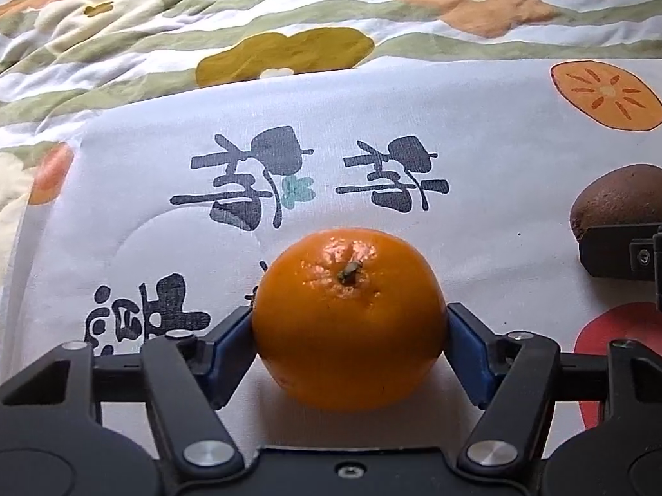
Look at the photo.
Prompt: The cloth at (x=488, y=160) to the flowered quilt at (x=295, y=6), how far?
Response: ~63.8 cm

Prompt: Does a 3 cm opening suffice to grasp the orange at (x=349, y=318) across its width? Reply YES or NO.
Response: NO.

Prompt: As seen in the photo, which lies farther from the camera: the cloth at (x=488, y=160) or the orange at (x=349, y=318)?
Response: The cloth, it's more distant.

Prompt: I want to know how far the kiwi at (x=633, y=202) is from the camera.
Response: The depth is 17.5 cm.

